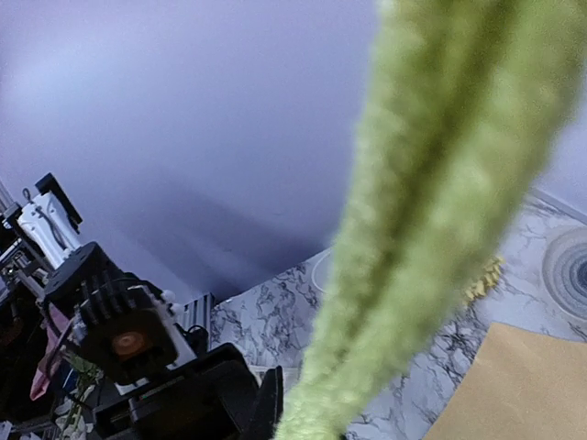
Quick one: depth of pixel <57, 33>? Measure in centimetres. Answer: 43.4cm
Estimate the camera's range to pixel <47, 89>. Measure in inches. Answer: 18.9in
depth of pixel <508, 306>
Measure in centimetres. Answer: 35.9cm
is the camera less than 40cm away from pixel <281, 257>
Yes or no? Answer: No
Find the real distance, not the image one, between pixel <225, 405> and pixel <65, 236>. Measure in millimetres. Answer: 278mm
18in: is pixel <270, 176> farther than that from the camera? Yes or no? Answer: Yes
